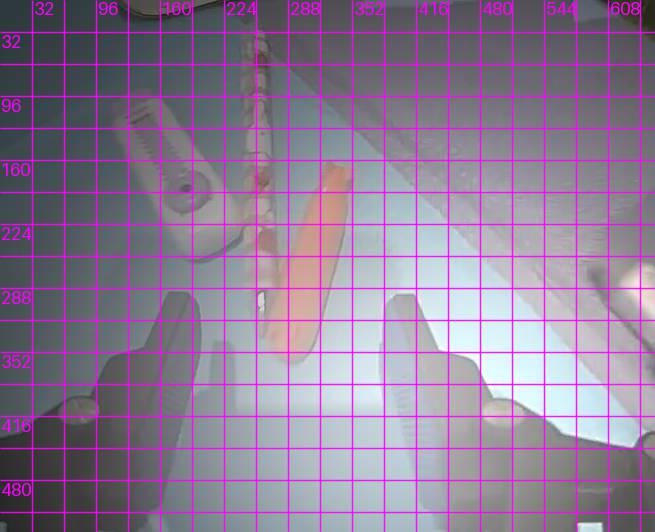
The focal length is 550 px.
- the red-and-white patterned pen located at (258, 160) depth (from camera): 18.1 centimeters.
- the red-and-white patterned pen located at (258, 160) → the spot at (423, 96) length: 7.1 centimeters.
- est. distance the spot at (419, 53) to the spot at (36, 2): 22.2 centimeters.
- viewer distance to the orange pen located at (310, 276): 15.7 centimeters.
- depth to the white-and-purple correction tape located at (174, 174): 17.2 centimeters.
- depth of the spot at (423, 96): 20.2 centimeters.
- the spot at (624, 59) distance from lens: 20.7 centimeters.
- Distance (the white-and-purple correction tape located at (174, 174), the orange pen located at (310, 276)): 5.7 centimeters.
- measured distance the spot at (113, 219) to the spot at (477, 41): 16.7 centimeters.
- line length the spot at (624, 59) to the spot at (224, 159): 18.0 centimeters.
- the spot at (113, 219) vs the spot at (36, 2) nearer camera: The spot at (113, 219).
